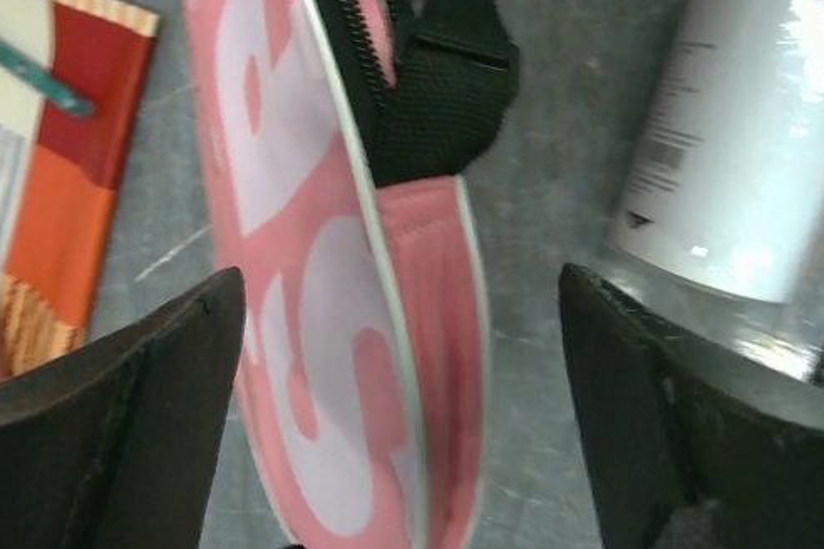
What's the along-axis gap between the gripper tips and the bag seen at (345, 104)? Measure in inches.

0.8

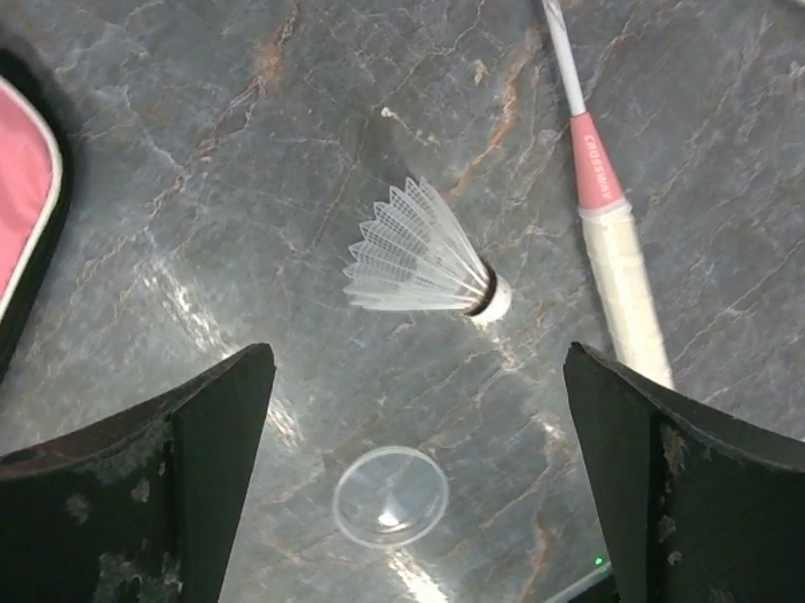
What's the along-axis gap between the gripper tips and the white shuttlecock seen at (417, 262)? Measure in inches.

3.8

